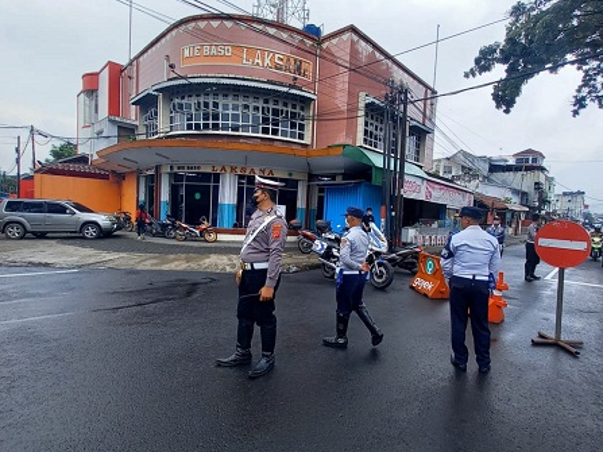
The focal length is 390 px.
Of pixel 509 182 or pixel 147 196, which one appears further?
pixel 509 182

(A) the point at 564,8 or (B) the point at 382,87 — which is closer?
(A) the point at 564,8

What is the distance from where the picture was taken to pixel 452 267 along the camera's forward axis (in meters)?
4.15

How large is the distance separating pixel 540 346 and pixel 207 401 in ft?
13.6

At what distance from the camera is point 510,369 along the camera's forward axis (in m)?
4.03

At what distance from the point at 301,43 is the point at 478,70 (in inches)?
300

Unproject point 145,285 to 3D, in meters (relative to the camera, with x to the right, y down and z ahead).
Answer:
(-3.16, 1.20, 7.96)

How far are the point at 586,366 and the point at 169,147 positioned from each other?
47.2 feet

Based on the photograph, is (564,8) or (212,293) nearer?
(212,293)

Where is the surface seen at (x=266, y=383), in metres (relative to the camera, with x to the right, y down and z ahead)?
(-0.32, 1.43, 3.53)

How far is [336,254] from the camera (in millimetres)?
8778

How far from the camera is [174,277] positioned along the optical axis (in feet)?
29.4

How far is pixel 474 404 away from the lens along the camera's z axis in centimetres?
323

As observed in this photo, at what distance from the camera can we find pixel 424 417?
299cm

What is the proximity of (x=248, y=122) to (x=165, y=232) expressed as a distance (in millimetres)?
5923

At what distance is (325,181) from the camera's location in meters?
17.2

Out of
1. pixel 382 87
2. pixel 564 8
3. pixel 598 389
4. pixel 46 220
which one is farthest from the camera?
pixel 382 87

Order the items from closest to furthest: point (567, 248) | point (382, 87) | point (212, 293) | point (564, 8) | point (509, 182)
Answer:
point (567, 248), point (212, 293), point (564, 8), point (382, 87), point (509, 182)

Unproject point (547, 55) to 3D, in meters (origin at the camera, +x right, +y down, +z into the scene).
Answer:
(7.27, -5.03, 11.12)

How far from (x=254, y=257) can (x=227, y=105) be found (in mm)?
13950

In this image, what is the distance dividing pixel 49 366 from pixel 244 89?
14.1 m

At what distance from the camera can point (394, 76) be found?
1929 cm

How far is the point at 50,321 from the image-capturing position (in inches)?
210
